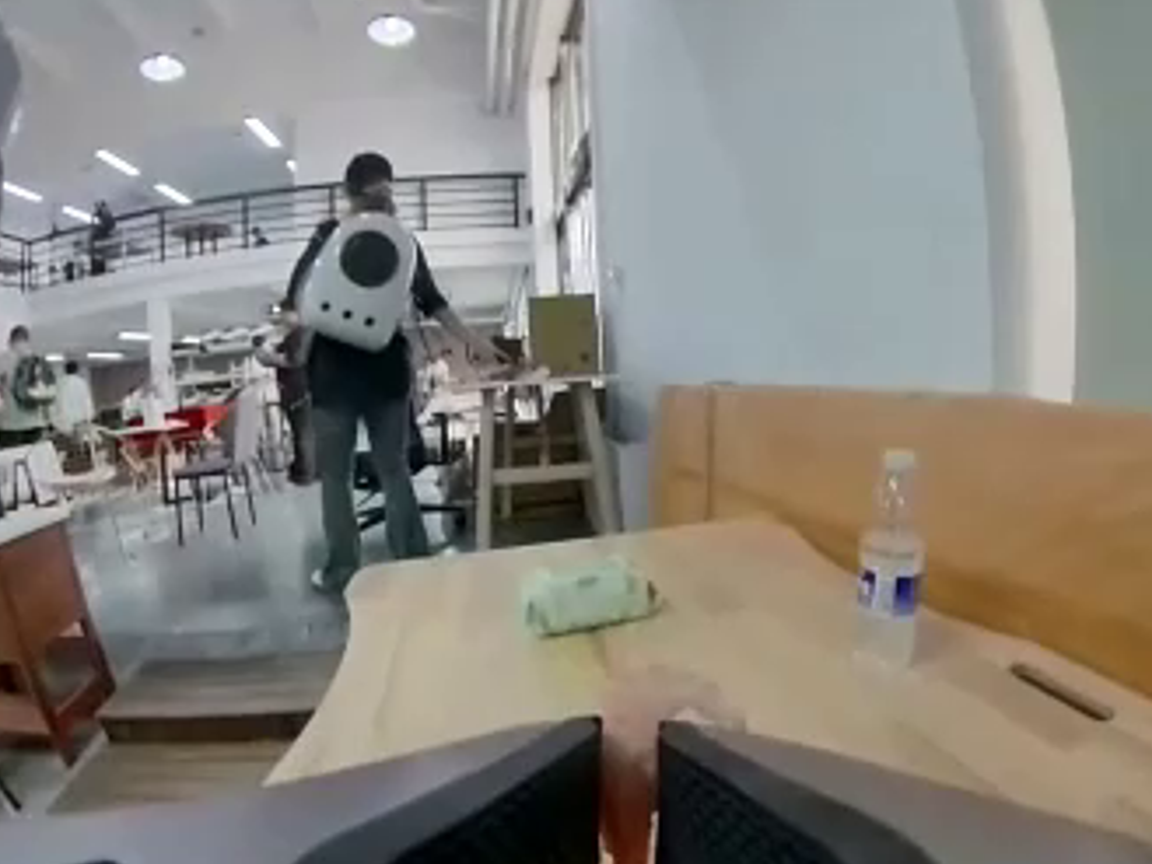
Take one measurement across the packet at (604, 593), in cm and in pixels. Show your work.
True span ≈ 16.8 cm
Edges: (523, 611), (653, 583)
Span in the image = √((653 − 523)² + (611 − 583)²) = 133 px
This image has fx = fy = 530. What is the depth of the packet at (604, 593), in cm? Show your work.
Distance = focal length × true span ÷ span in the image = 530 × 16.8 ÷ 133 = 66.9 cm
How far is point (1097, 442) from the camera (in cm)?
45.0
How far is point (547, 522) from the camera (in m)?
2.525
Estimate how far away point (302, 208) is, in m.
5.823
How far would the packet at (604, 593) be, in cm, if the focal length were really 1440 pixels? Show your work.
Distance = focal length × true span ÷ span in the image = 1440 × 16.8 ÷ 133 = 181.9 cm
